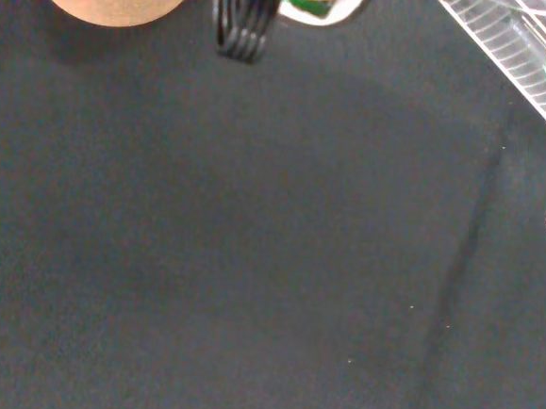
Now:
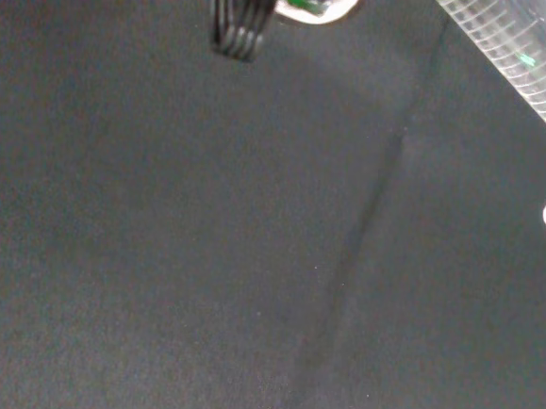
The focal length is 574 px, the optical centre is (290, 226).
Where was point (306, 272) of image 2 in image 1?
[401, 312]
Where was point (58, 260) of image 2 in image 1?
[136, 302]
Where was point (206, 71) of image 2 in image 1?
[276, 109]
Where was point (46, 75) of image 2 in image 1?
[126, 127]
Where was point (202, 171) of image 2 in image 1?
[277, 206]
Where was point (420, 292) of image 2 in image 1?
out of view
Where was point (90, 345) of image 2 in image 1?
[167, 393]
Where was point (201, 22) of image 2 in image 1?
[269, 64]
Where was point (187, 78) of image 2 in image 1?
[257, 117]
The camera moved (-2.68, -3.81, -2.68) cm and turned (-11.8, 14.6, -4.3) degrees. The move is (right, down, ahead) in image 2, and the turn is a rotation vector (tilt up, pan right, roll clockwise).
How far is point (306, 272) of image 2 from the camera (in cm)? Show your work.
Same point in image 1: (401, 312)
Lens distortion: small
Corrected for the turn = (401, 312) rotated by (11.8, -14.6, 4.3) degrees = (250, 195)
Shift in y = 195 - 272 = -77 px
Pixels from centre = 195 - 226 = -31 px
Depth = (focal length × move down - pixels from centre × move ahead) / shift = (574 × (-3.81) - (-31) × (-2.68)) / (-77) = (-2186.94 - 83.08) / (-77) = -2270.02 / (-77) = 29.5 cm
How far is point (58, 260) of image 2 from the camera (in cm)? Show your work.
Same point in image 1: (136, 302)
Lens distortion: small
Corrected for the turn = (136, 302) rotated by (11.8, -14.6, 4.3) degrees = (-37, 166)
Shift in x = -37 - 58 = -95 px
Pixels from centre = -37 - 290 = -327 px
Depth = (focal length × move right - pixels from centre × move ahead) / shift = (574 × (-2.68) - (-327) × (-2.68)) / (-95) = (-1538.32 - 876.36) / (-95) = -2414.68 / (-95) = 25.4 cm
